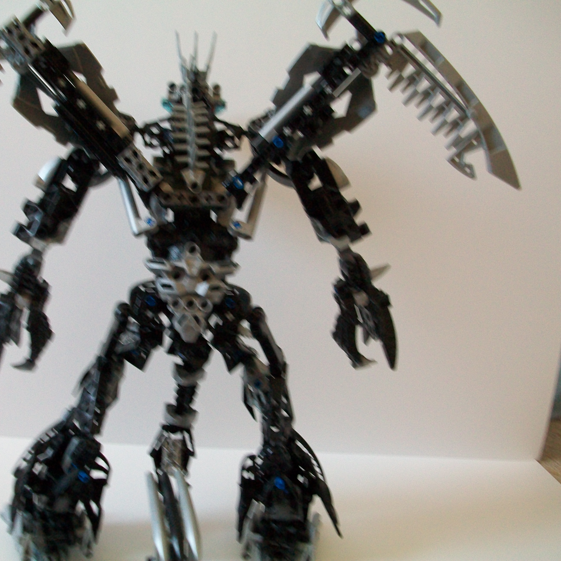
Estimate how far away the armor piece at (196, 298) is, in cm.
41.1
